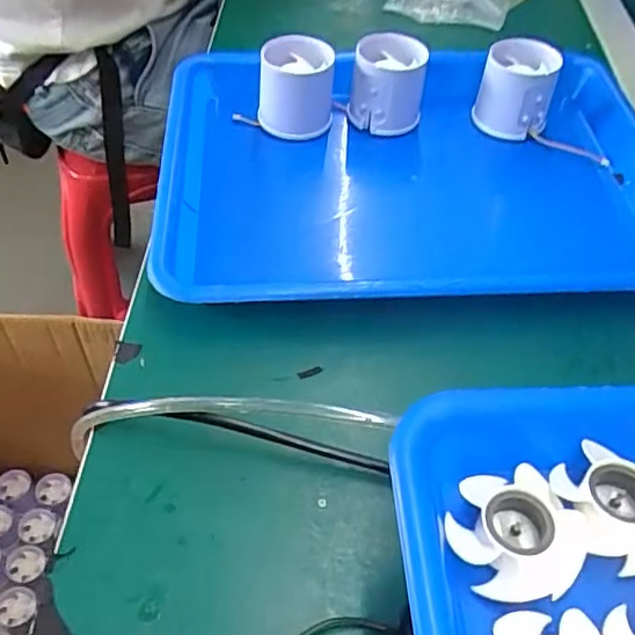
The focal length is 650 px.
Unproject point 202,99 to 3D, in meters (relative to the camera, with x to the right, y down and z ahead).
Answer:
(-0.090, -0.170, 0.509)

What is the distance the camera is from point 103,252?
107.9 centimetres

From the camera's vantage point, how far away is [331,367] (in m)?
0.35

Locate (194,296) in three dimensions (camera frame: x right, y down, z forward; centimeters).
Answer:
(-6.7, -1.2, 35.5)

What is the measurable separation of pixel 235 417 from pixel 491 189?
302 mm

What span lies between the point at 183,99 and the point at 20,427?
63.0cm

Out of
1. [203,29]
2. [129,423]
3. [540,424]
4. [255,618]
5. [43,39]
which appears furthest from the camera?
[203,29]

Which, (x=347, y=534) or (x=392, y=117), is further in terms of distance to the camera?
(x=392, y=117)

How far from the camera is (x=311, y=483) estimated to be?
0.31 meters

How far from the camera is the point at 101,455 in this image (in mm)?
320

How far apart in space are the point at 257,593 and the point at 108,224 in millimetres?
834

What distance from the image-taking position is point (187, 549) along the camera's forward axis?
29.1 centimetres

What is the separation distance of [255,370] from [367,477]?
0.08 meters

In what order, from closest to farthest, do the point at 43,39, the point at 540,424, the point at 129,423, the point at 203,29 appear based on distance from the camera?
the point at 540,424 < the point at 129,423 < the point at 43,39 < the point at 203,29

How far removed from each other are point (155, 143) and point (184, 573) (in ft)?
2.26

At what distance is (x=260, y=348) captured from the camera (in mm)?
358

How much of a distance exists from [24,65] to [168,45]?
0.18 m

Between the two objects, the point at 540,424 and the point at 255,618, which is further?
the point at 255,618

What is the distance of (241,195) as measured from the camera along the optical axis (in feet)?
1.62

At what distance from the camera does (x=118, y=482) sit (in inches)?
12.23

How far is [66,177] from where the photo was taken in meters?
0.96

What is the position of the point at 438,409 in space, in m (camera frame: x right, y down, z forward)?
(0.043, 0.033, 0.233)
